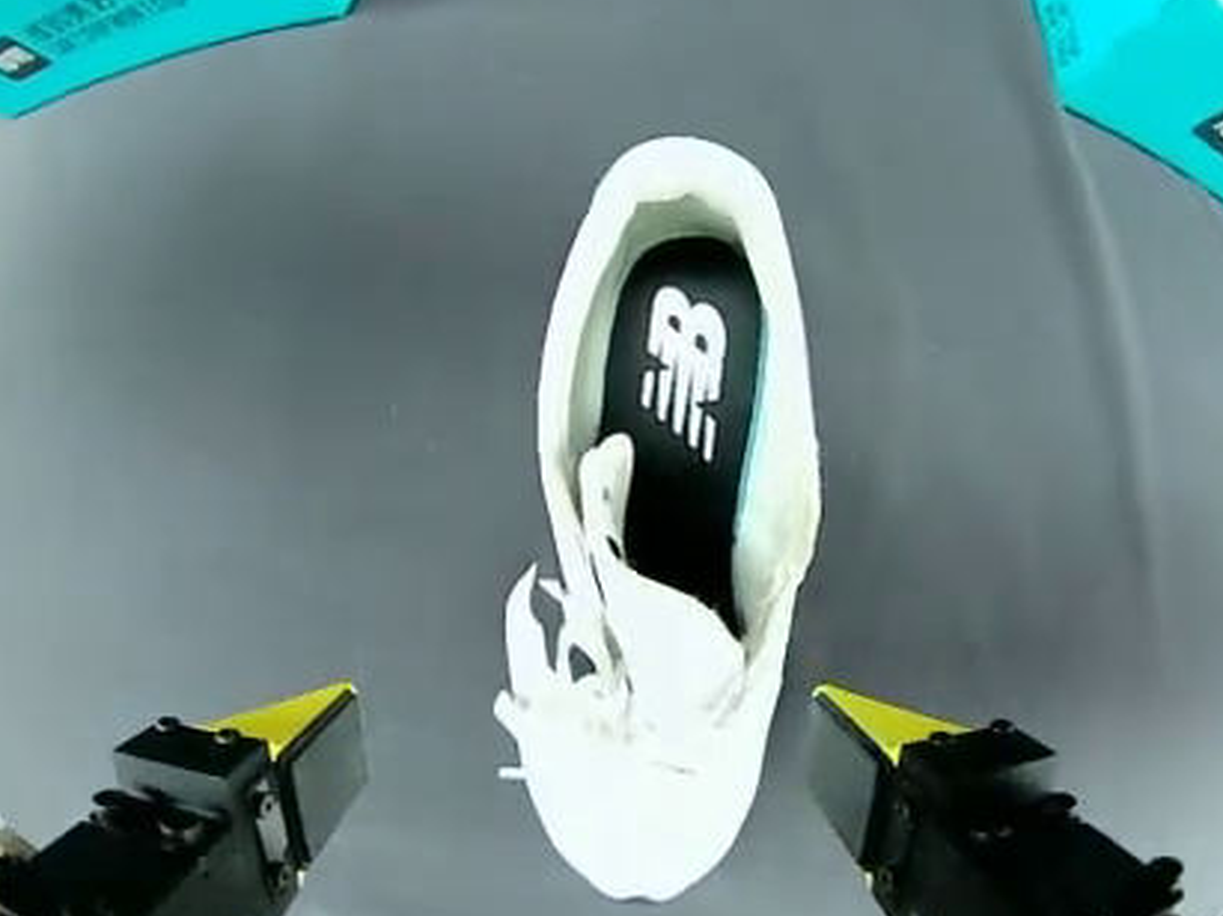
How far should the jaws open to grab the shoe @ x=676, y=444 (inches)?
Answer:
Approximately 2.9 inches.
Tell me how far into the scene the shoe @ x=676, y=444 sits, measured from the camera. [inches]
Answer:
Approximately 8.7 inches.
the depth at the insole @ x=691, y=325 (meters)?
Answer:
Approximately 0.216 meters.
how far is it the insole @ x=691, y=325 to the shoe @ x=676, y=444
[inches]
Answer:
Approximately 1.7 inches.
